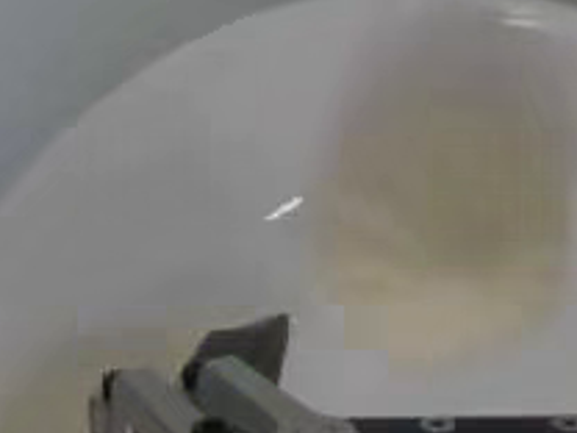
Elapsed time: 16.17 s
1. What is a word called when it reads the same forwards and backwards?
It is called a palindrome.
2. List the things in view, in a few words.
Gripper parts, pale rounded surface, blurred tan patch
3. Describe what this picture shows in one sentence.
A blurry close-up of a smooth, pale rounded surface with a tan blurred patch on it, and dark grey gripper parts at the bottom edge.
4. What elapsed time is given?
The elapsed time given is 16.17 s.
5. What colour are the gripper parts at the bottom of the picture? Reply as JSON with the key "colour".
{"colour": "dark grey"}
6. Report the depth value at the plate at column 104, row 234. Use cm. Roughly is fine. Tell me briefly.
Looks like 28 cm.
